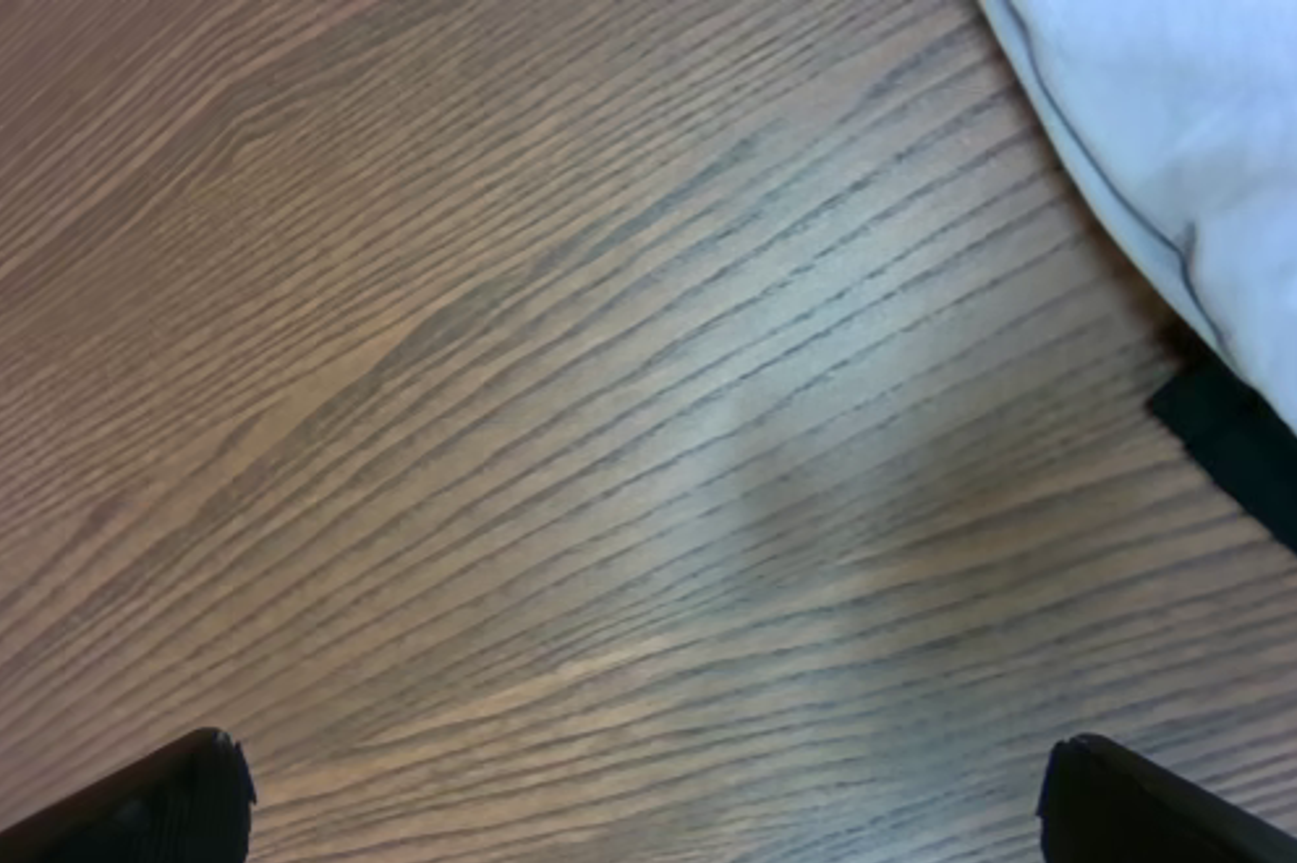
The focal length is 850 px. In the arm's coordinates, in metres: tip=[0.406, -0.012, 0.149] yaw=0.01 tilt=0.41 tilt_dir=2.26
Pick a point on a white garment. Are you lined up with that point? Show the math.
White garment: at (1269, 126)
Where the gripper would land: (789, 528)
Offset right in the picture ≈ 0.096 m
Offset up in the picture ≈ 0.093 m
Picture right, in the arm's axes = (cos(yaw), sin(yaw)) = (cos(0.01), sin(0.01)) = (1.000, 0.010)
Picture up, in the arm's axes = (-sin(yaw), cos(yaw)) = (-0.010, 1.000)
Move = offset right × picture right + offset up × picture up = 0.096 × (1.000, 0.010) + 0.093 × (-0.010, 1.000) = (0.095, 0.094) m
Goal = tip + move = (0.406, -0.012) + (0.095, 0.094) = (0.501, 0.082) m
Length of the move = √(0.095² + 0.094²) = 0.134 m
Lined up (within 0.02 m)? 0.134 ≥ 0.02, so no
